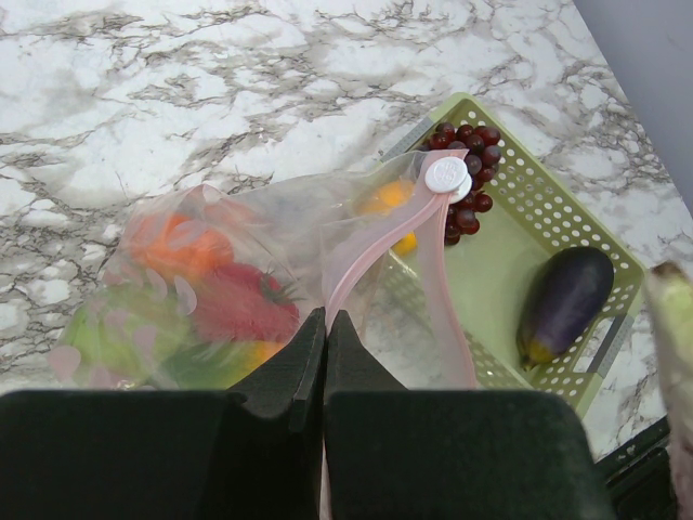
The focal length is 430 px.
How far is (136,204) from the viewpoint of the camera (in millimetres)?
402

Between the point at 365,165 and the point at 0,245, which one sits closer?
the point at 0,245

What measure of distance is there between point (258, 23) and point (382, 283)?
343 millimetres

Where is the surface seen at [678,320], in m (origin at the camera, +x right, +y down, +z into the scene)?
(0.068, 0.011, 0.087)

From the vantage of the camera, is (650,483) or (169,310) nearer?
(169,310)

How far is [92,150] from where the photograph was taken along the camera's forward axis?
40.4 centimetres

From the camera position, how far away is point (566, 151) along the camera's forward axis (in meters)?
0.594

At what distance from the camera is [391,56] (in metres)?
0.547

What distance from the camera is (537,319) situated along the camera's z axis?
455 mm

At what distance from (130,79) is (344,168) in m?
0.241

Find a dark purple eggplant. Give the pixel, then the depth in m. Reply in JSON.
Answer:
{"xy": [563, 303], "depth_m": 0.448}

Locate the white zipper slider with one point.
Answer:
[445,172]

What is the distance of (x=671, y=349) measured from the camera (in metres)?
0.089

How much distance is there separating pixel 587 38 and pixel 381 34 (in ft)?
1.228

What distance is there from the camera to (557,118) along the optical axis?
0.608 meters

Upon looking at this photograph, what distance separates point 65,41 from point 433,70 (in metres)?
0.424

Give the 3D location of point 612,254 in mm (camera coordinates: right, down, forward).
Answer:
(293, -12, 469)

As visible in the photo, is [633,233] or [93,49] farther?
[633,233]

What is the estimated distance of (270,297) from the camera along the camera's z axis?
31.9 centimetres
